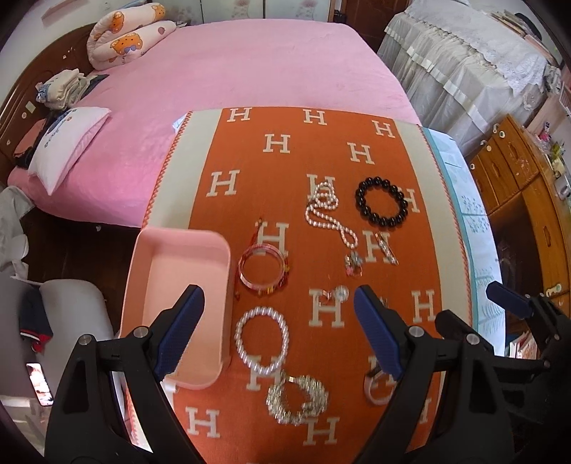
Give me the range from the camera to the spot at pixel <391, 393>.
19.7 cm

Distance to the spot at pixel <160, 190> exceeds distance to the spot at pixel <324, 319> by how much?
7.1 cm

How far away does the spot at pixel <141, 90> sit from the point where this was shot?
68.9 cm

